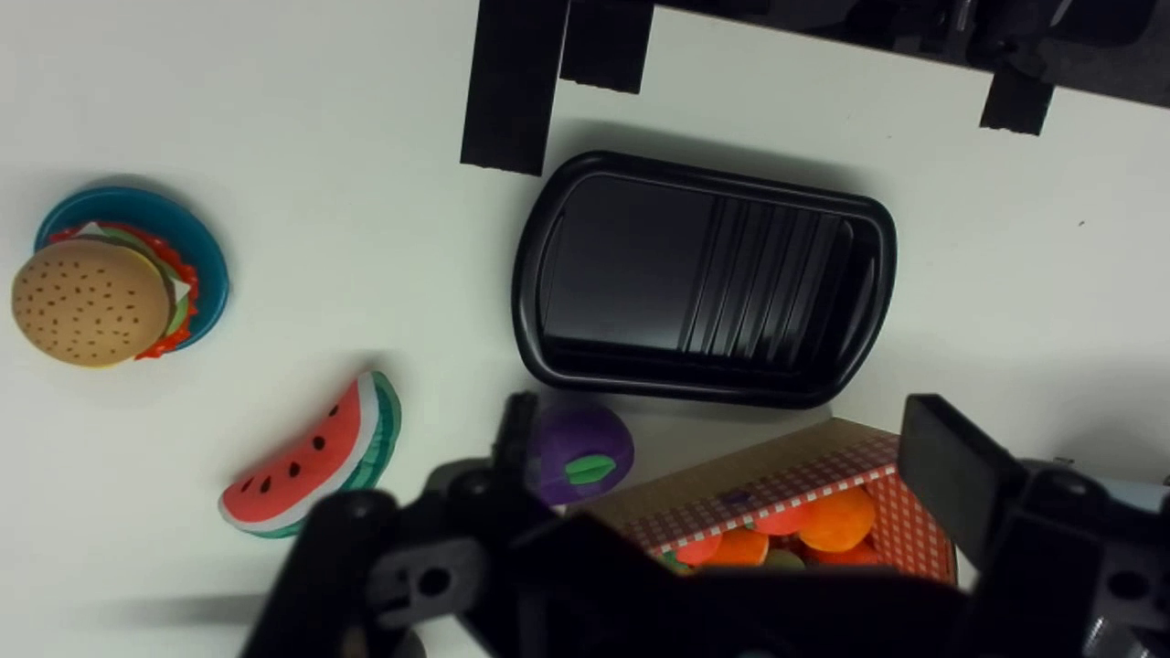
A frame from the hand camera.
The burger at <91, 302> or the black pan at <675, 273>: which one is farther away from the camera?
the black pan
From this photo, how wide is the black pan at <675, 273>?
15.3 centimeters
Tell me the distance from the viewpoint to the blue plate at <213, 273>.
40.6 centimeters
